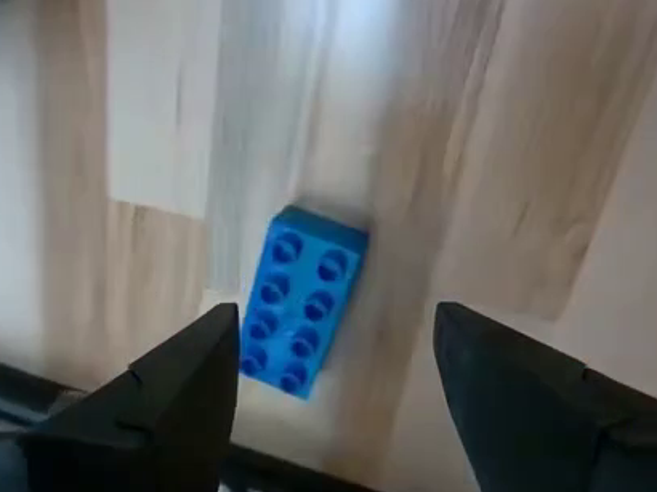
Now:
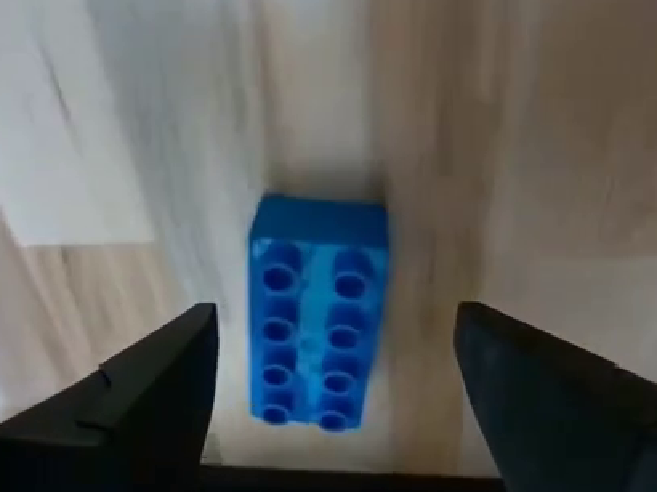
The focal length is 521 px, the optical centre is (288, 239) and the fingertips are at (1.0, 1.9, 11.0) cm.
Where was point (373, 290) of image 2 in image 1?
[342, 278]
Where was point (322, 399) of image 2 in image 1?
[286, 362]
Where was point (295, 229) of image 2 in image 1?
[304, 227]
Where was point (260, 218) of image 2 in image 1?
[282, 215]
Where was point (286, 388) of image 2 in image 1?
[263, 345]
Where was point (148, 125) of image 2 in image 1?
[228, 135]
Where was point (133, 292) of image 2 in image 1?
[175, 256]
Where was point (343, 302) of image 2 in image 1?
[322, 285]
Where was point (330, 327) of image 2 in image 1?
[307, 301]
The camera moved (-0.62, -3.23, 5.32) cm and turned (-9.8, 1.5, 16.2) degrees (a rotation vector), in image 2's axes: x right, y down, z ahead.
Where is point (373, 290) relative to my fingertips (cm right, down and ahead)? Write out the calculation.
In image 1: (342, 278)
Lens distortion: small
Without the rotation = (342, 278) rotated by (9.8, -1.5, -16.2) degrees = (325, 175)
Shift in y = 175 - 290 = -115 px
Pixels from centre = 175 - 239 = -64 px
Depth = (focal length * move down - pixels from centre * move ahead) / shift = (521 * (-3.23) - (-64) * 5.32) / (-115) = (-1682.83 - (-340.48)) / (-115) = -1342.35 / (-115) = 11.7 cm
Right of the camera = (x - centre x) * depth / focal length = (373 - 288) * 11.7 / 521 = 1.9 cm
Down from the camera = (y - centre y) * depth / focal length = (290 - 239) * 11.7 / 521 = 1.1 cm
From the fingertips = (right, down, depth) - fingertips = (1.9, 1.1, 11.7) - (1.0, 1.9, 11.0) = (0.9, -0.8, 0.7) cm
If I closed now, would that point be between the fingertips? maybe
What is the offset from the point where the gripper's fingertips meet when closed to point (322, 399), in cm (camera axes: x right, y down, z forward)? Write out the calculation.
In image 1: (286, 362)
Lens distortion: small
Without the rotation = (286, 362) rotated by (9.8, -1.5, -16.2) degrees = (294, 270)
Shift in y = 270 - 399 = -129 px
Pixels from centre = 270 - 239 = 31 px
Depth = (focal length * move down - pixels from centre * move ahead) / shift = (521 * (-3.23) - 31 * 5.32) / (-129) = (-1682.83 - 164.92) / (-129) = -1847.75 / (-129) = 14.3 cm
Right of the camera = (x - centre x) * depth / focal length = (322 - 288) * 14.3 / 521 = 0.9 cm
Down from the camera = (y - centre y) * depth / focal length = (399 - 239) * 14.3 / 521 = 4.4 cm
From the fingertips = (right, down, depth) - fingertips = (0.9, 4.4, 14.3) - (1.0, 1.9, 11.0) = (-0.1, 2.5, 3.3) cm
If I closed now, would that point be between the fingertips? no
